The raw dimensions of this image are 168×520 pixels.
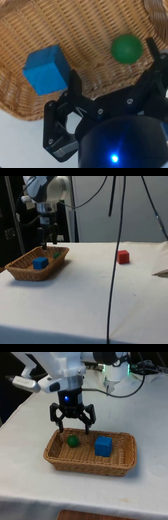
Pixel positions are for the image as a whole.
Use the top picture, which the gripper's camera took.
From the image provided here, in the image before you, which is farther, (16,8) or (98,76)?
(98,76)

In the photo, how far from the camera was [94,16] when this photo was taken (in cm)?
29.9

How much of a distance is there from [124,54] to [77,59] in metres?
0.081

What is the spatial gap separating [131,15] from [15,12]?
0.526ft

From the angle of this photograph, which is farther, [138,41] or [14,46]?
[14,46]

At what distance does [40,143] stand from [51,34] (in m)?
0.299

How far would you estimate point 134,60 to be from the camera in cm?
30.3

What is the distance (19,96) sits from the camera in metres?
0.374

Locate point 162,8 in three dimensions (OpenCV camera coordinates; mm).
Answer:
(89, -87, 245)

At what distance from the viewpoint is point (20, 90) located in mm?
378

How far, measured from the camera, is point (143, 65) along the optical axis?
0.307 metres

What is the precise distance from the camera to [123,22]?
30.1 cm

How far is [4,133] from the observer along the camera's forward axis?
499 millimetres

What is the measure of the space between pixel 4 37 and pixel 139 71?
0.208m

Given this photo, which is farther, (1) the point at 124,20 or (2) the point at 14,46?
(2) the point at 14,46

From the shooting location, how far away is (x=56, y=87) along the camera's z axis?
31.1 cm

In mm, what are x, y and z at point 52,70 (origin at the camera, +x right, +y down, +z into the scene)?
(-43, -18, 292)
